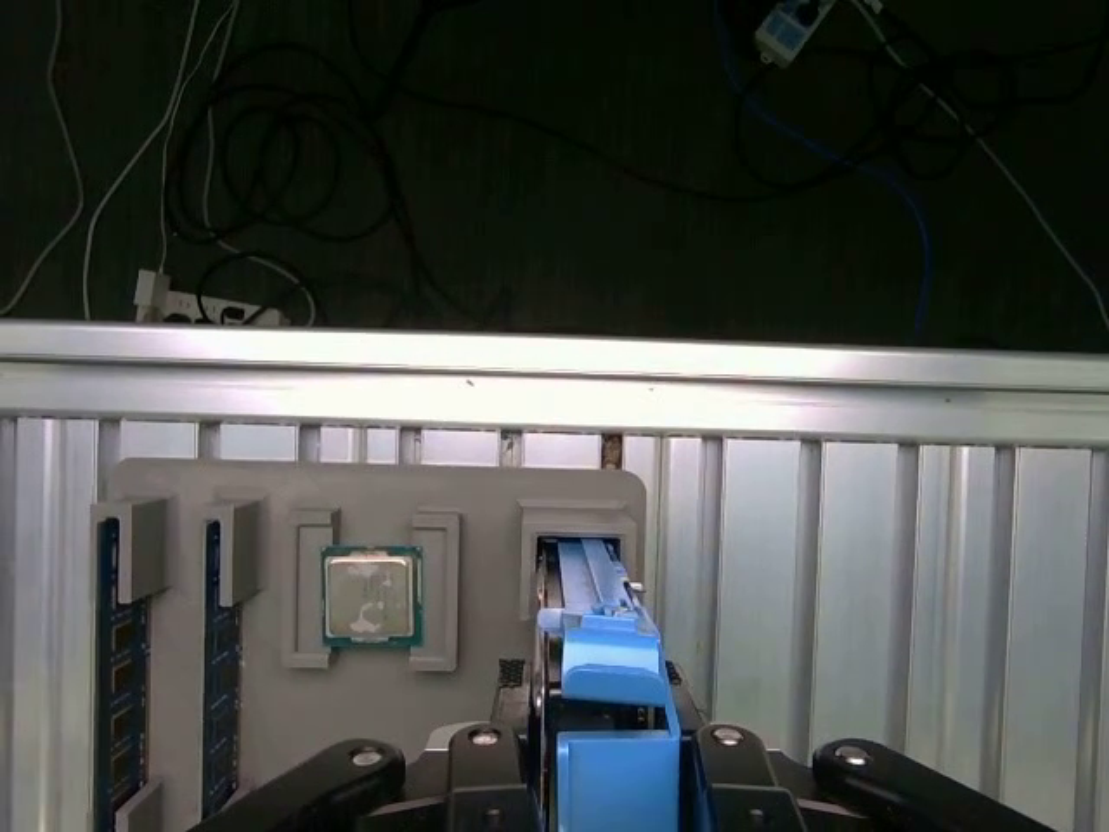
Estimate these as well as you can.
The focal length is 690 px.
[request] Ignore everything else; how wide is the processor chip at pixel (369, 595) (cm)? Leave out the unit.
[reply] 3.6
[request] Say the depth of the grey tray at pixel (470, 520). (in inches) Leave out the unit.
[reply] 10.3
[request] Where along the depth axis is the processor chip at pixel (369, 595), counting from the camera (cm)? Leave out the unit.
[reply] 25.1
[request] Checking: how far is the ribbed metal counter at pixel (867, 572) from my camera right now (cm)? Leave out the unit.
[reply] 27.5
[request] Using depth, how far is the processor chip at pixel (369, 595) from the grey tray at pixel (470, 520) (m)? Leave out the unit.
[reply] 0.045
